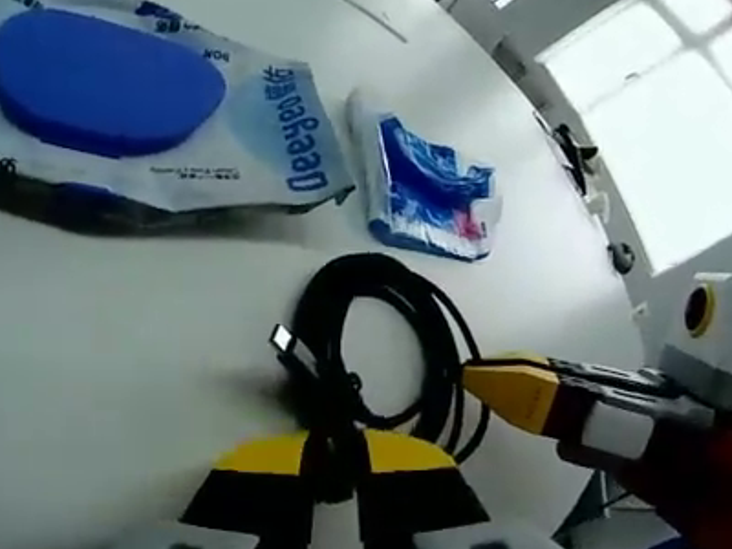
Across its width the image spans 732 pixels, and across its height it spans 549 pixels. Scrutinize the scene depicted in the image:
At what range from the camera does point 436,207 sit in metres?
0.261

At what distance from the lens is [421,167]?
9.14 inches

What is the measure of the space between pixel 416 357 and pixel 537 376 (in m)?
0.063

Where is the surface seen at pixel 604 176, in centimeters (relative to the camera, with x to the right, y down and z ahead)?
(154.8, -60.9, 208.3)

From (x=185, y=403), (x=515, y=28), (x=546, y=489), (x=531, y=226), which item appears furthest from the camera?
(x=515, y=28)

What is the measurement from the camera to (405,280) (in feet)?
0.650

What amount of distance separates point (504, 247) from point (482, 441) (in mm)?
202

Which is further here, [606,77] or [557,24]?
[557,24]

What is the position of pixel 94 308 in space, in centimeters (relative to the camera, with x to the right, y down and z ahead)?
(-8.1, 1.1, 9.4)

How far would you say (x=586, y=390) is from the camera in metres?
0.145

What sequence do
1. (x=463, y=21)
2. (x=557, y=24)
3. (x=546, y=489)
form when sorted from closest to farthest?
(x=546, y=489), (x=463, y=21), (x=557, y=24)

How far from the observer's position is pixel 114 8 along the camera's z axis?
125mm

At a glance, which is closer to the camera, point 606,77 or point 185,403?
point 185,403

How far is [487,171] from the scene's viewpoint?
0.282 m

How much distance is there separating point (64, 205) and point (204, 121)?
0.068 metres

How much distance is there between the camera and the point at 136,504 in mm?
80

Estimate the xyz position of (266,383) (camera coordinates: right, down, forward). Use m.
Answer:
(-0.035, 0.038, 0.129)

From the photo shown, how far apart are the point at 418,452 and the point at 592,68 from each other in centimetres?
301.9

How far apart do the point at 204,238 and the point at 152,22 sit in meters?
0.122

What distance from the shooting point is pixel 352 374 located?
5.90 inches

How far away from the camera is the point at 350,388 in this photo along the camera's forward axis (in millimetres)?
142

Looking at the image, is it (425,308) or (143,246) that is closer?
(143,246)

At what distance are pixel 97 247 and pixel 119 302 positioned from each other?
0.064 feet
